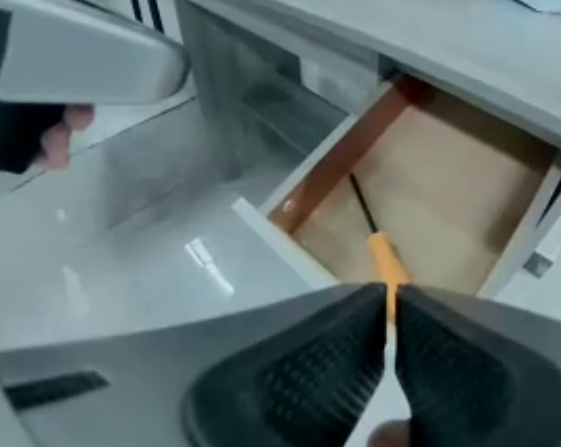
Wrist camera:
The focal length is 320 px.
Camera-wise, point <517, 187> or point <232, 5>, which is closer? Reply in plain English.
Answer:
Closer: point <517, 187>
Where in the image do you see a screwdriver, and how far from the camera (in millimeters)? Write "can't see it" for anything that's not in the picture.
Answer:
<387, 259>, 271 mm
